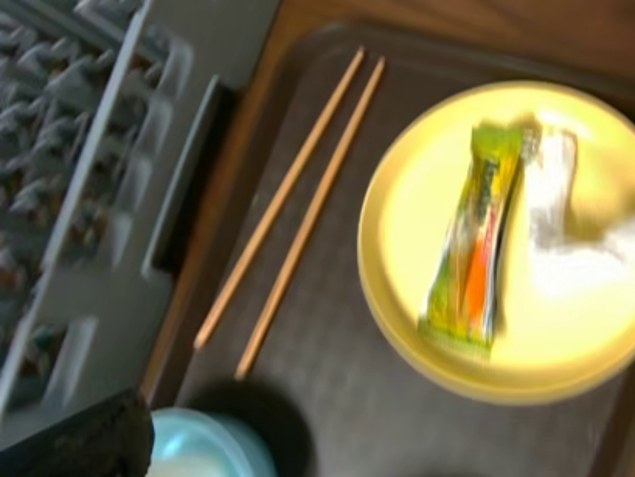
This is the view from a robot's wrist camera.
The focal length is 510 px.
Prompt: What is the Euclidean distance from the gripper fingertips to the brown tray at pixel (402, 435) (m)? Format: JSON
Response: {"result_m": 0.239}

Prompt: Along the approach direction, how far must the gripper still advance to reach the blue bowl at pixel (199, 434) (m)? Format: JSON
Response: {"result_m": 0.164}

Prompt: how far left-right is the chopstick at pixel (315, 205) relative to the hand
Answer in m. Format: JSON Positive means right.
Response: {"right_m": -0.055}

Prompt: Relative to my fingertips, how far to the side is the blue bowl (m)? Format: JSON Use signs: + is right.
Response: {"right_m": -0.121}

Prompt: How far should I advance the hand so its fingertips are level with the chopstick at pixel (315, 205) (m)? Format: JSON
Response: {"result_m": 0.259}

